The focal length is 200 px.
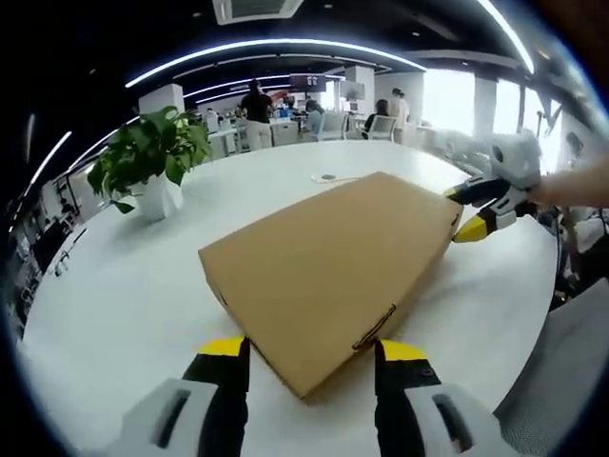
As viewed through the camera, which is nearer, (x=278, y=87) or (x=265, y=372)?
(x=265, y=372)

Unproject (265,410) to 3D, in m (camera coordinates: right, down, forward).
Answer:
(-0.045, 0.148, 0.135)

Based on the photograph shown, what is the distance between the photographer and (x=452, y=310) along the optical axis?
0.203 m

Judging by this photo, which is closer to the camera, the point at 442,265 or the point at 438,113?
the point at 442,265

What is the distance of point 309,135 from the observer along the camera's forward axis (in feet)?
8.160

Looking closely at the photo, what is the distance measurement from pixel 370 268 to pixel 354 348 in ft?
0.208

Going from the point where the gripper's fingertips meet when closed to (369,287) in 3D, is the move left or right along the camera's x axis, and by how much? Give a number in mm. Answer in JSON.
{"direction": "right", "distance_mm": 40}

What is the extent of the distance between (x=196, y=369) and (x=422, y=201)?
0.278 meters

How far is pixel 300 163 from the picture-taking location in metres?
0.668

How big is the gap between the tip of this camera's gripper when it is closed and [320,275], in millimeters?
35

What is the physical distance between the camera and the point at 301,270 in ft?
0.459

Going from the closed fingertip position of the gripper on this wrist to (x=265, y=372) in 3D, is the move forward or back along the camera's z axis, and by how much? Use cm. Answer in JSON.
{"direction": "forward", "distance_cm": 4.2}

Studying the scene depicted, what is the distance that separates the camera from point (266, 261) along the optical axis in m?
0.147

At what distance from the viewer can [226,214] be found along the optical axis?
0.407 m

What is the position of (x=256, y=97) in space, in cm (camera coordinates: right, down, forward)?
(-73.4, -192.6, 194.7)

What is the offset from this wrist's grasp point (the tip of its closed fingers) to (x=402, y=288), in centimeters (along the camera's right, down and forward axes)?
(6.5, -2.3, 0.4)

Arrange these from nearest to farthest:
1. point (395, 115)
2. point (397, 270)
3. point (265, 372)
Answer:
point (397, 270), point (265, 372), point (395, 115)

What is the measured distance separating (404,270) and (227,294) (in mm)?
129

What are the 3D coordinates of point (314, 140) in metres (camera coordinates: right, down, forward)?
(0.007, -1.456, 2.426)

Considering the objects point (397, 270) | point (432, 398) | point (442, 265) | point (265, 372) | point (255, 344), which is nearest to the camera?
point (432, 398)

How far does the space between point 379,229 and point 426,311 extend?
0.125 m

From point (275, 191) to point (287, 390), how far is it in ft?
1.429

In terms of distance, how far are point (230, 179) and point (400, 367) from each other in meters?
0.672

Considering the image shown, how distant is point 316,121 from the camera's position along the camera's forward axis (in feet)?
7.430

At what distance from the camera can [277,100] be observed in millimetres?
4764

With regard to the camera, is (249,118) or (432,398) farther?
(249,118)

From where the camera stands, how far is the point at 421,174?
22.89 inches
